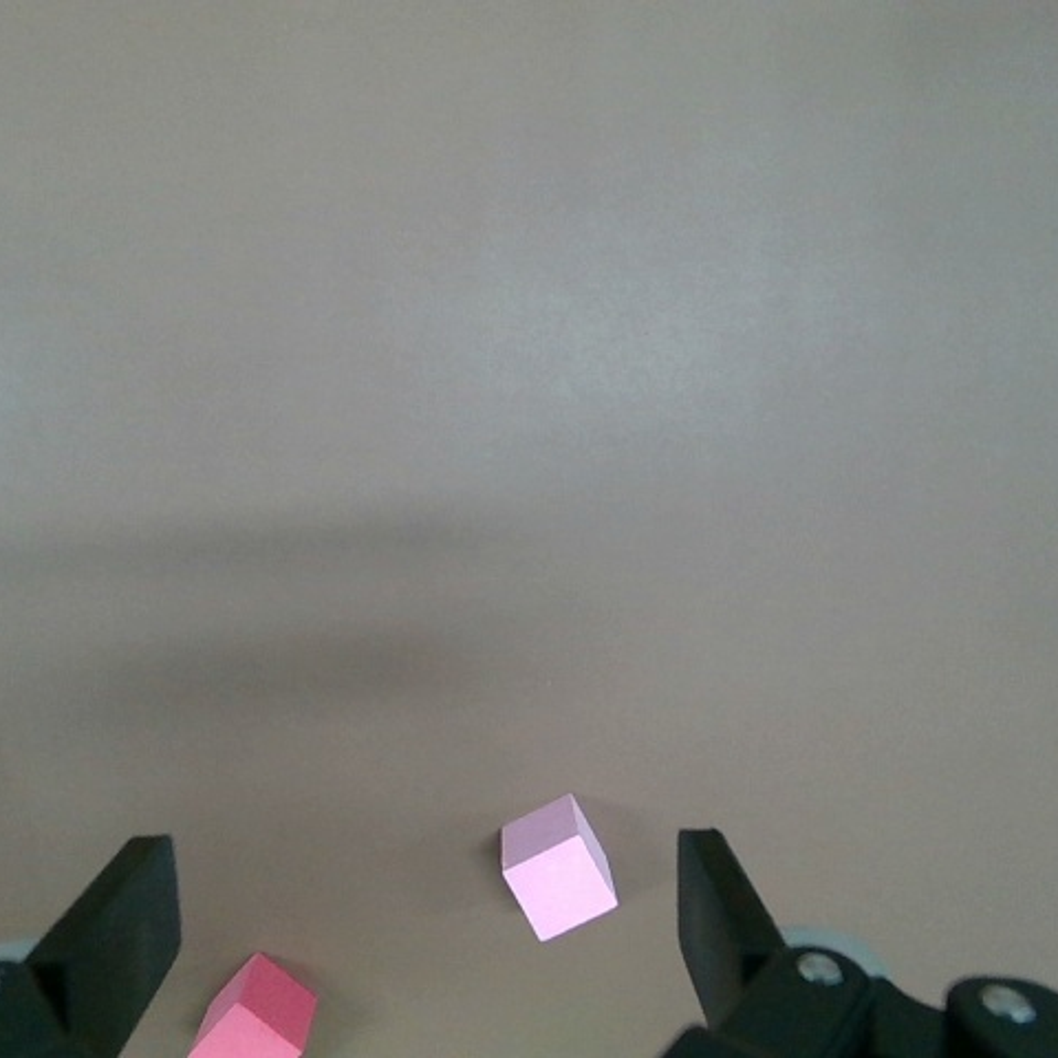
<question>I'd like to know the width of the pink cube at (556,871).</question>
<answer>I'd say 6.7cm.</answer>
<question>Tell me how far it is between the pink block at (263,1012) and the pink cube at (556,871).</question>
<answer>roughly 23.7cm</answer>
